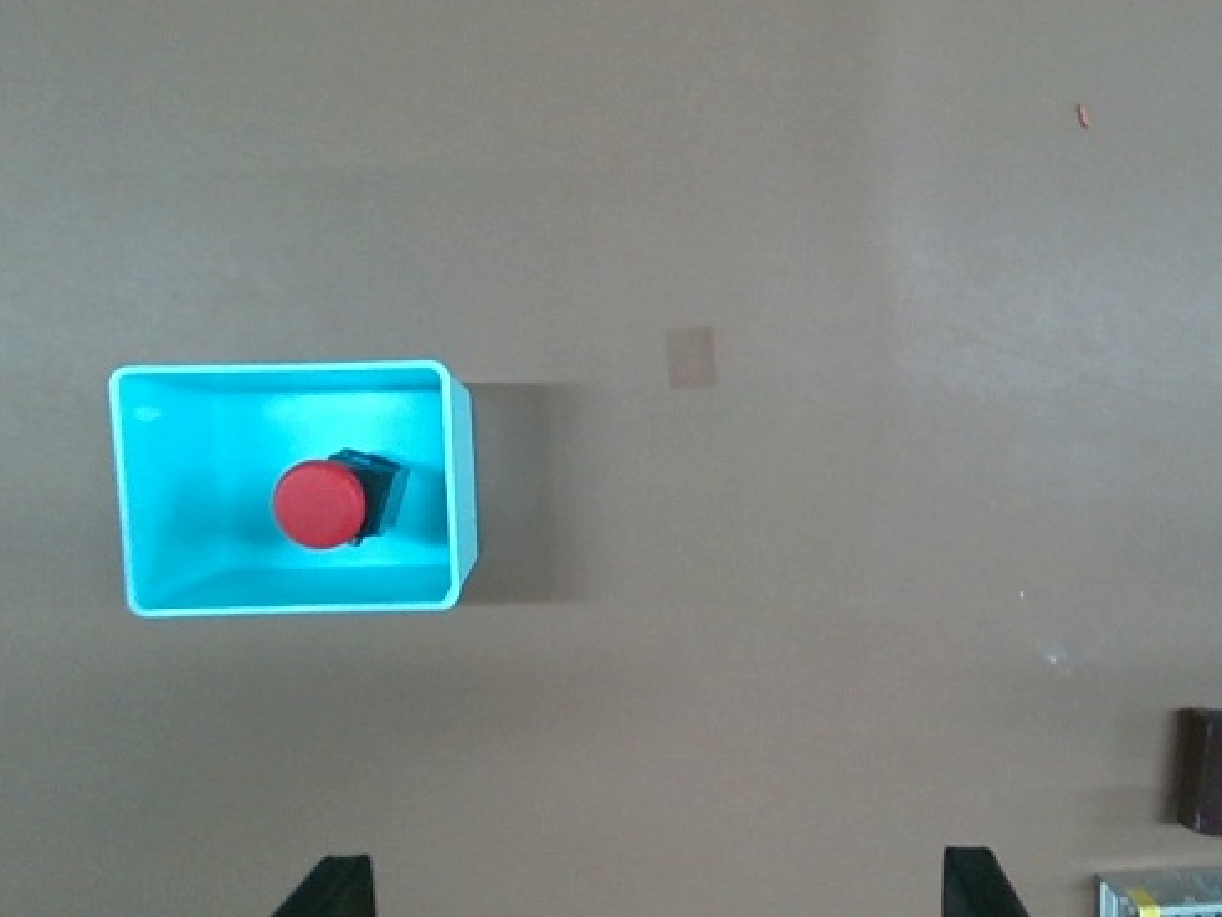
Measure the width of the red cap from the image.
Roughly 3.8 centimeters

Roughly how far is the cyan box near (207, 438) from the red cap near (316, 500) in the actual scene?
Roughly 10.6 centimeters

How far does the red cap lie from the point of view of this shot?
Roughly 40.6 centimeters

